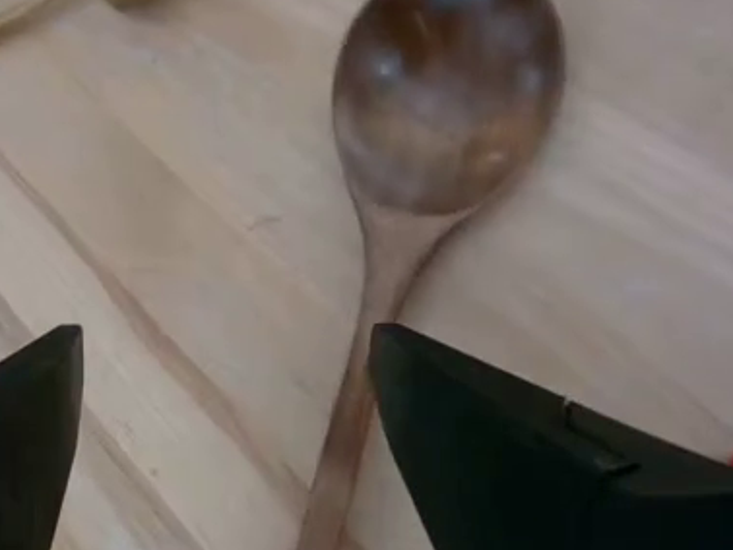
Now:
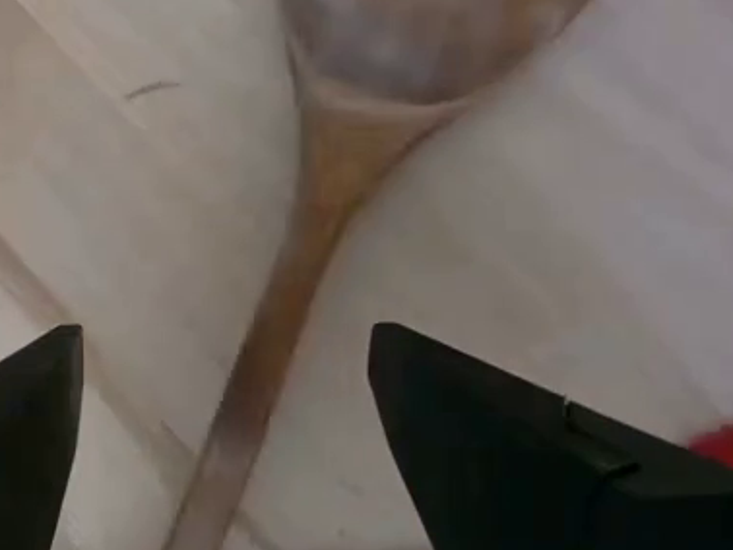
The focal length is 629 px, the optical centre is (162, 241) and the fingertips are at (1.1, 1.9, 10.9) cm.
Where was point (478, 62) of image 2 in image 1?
[473, 185]
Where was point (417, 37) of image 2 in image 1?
[428, 172]
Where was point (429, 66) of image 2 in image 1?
[439, 190]
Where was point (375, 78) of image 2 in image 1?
[405, 200]
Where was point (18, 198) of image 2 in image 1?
[177, 303]
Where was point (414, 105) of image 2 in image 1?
[438, 216]
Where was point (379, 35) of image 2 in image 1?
[406, 173]
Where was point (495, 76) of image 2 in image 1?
[489, 190]
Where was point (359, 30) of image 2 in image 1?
[391, 170]
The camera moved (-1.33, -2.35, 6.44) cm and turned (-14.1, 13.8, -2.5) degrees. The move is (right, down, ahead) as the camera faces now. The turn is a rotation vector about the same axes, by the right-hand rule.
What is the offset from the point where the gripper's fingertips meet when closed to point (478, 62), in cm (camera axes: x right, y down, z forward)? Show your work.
In image 1: (473, 185)
Lens distortion: small
With the camera's turn undone = (473, 185) rotated by (14.1, -13.8, 2.5) degrees = (317, 44)
Disparity in x = 317 - 478 = -161 px
Pixels from centre = 317 - 162 = 155 px
Depth = (focal length · move right - pixels from centre · move ahead) / disparity = (629 · (-1.33) - 155 · 6.44) / (-161) = (-836.57 - 998.2) / (-161) = -1834.77 / (-161) = 11.4 cm
Right of the camera = (x - centre x) · depth / focal length = (478 - 162) · 11.4 / 629 = 5.7 cm
Down from the camera = (y - centre y) · depth / focal length = (62 - 241) · 11.4 / 629 = -3.2 cm
Offset = (right, down, depth) - fingertips = (5.7, -3.2, 11.4) - (1.1, 1.9, 10.9) = (4.6, -5.1, 0.5) cm
Between the fingers? no
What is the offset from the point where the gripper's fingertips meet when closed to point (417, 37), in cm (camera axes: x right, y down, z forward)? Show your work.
In image 1: (428, 172)
Lens distortion: small
With the camera's turn undone = (428, 172) rotated by (14.1, -13.8, 2.5) degrees = (278, 26)
Disparity in x = 278 - 417 = -139 px
Pixels from centre = 278 - 162 = 116 px
Depth = (focal length · move right - pixels from centre · move ahead) / disparity = (629 · (-1.33) - 116 · 6.44) / (-139) = (-836.57 - 747.04) / (-139) = -1583.61 / (-139) = 11.4 cm
Right of the camera = (x - centre x) · depth / focal length = (417 - 162) · 11.4 / 629 = 4.6 cm
Down from the camera = (y - centre y) · depth / focal length = (37 - 241) · 11.4 / 629 = -3.7 cm
Offset = (right, down, depth) - fingertips = (4.6, -3.7, 11.4) - (1.1, 1.9, 10.9) = (3.5, -5.6, 0.5) cm
Between the fingers? no
